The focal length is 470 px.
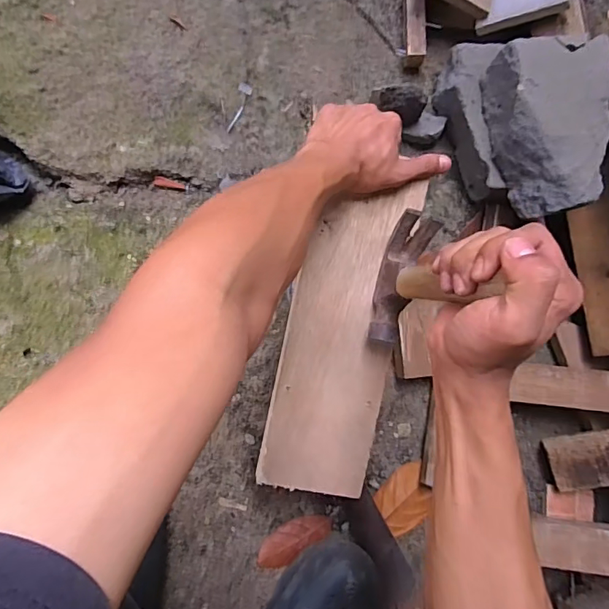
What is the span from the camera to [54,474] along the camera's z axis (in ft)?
0.494

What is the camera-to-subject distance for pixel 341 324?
0.491 m

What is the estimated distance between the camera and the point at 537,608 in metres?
0.294

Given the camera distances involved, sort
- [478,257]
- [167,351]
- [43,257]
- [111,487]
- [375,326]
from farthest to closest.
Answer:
[43,257] → [375,326] → [478,257] → [167,351] → [111,487]

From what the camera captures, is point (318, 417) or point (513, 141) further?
point (513, 141)

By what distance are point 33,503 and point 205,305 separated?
10.1cm

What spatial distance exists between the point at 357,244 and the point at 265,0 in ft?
1.312

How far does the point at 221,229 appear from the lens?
24.1cm

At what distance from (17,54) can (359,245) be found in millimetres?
498

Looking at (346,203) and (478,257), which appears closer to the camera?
(478,257)

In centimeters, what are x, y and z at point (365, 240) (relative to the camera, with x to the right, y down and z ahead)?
(6.1, -6.6, 49.0)

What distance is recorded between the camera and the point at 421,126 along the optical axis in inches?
26.06

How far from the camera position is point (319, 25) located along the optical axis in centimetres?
65.7

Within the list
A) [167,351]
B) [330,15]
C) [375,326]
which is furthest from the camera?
[330,15]

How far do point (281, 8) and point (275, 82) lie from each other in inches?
4.14

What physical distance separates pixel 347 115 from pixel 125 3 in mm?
375

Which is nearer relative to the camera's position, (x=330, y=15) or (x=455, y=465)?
(x=455, y=465)

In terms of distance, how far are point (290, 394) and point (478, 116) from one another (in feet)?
1.366

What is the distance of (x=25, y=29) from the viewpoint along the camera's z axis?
1.892 ft

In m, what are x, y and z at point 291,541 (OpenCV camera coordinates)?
(-0.019, 0.299, 0.604)

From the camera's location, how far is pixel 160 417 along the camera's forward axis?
177 millimetres

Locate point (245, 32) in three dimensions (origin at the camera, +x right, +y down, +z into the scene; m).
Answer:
(-0.082, -0.369, 0.634)

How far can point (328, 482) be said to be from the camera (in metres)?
0.501
